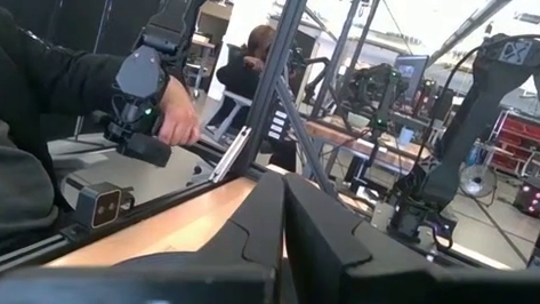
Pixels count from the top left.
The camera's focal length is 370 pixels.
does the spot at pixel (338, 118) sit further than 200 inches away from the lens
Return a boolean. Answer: false
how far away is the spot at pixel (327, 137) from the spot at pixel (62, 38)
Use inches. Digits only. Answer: 60.2
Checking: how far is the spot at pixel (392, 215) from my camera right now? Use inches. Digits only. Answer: 30.3
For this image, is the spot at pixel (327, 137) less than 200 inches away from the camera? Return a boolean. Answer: true
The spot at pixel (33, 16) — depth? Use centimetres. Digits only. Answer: 172.2
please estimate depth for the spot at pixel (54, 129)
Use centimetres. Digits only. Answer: 223.1
